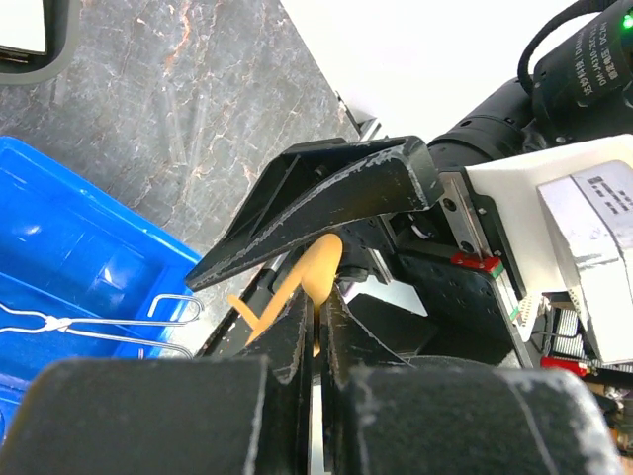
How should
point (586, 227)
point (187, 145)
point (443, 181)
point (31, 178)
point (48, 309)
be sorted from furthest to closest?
point (187, 145) > point (48, 309) > point (31, 178) > point (443, 181) > point (586, 227)

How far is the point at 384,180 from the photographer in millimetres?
127

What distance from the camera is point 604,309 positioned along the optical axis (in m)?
0.100

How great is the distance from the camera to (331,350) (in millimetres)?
81

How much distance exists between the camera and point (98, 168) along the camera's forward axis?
0.407 meters

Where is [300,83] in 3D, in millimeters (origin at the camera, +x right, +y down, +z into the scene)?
(-35, -248, 616)

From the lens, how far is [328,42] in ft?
2.131

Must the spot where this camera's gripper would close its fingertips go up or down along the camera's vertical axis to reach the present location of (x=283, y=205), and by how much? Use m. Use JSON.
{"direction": "up", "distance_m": 0.034}

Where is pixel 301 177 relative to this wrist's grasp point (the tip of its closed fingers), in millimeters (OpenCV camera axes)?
(-8, -47, 33)

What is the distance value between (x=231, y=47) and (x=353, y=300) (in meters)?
0.448

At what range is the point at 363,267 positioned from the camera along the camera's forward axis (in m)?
0.492

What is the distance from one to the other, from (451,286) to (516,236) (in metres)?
0.037

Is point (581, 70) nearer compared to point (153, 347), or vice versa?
point (581, 70)

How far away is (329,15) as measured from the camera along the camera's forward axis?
622 millimetres

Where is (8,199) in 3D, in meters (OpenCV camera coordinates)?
(-0.285, -0.036, 0.348)

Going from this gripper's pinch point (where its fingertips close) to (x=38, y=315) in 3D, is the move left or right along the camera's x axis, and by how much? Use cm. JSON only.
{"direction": "left", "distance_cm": 24.3}

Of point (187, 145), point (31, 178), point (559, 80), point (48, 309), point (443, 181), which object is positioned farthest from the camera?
point (187, 145)

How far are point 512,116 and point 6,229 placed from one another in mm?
414

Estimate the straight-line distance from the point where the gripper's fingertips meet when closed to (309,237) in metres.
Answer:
0.021

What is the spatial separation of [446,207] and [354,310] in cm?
9.3

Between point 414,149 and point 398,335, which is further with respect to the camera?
point 398,335

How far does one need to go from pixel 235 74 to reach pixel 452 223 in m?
0.473

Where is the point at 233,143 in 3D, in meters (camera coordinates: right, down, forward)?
(-0.120, -0.129, 0.525)

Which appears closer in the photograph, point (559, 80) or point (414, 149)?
point (414, 149)

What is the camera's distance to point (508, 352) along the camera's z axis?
0.160m

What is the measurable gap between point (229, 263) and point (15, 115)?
338 mm

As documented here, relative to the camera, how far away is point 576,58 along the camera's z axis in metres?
0.155
